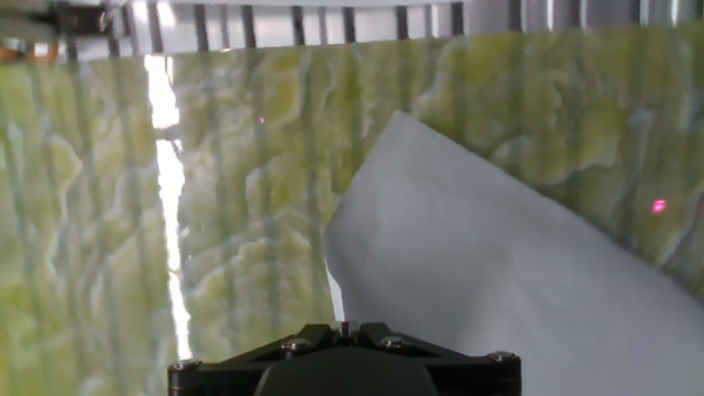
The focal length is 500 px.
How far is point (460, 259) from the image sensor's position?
37.6 centimetres

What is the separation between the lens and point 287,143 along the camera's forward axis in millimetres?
396

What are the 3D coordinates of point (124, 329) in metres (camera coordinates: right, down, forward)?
(-0.212, 0.125, 0.460)

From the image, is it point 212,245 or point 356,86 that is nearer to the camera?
point 356,86

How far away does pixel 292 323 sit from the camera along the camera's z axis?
1.408ft

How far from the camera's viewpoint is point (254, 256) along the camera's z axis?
0.42 meters

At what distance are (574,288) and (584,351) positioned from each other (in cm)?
4.6

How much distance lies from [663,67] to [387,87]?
7.40 inches

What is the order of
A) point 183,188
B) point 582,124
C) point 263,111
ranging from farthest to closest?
point 183,188, point 263,111, point 582,124

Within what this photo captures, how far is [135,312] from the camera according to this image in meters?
0.45

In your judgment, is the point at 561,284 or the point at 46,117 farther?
the point at 46,117

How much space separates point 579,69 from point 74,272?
17.94 inches

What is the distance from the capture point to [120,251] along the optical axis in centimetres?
44.4

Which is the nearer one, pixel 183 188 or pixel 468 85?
pixel 468 85

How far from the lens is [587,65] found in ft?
1.14

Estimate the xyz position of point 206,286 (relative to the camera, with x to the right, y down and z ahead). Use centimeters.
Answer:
(-13.1, 8.2, 43.6)

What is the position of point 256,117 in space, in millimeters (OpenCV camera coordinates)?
(-79, -61, 396)

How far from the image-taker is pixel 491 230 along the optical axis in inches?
14.61

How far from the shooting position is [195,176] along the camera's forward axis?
41.6 cm

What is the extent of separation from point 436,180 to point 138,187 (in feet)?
0.83

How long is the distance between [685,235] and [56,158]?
1.666ft

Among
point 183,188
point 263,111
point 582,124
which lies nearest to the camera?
point 582,124

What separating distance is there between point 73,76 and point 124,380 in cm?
27.9
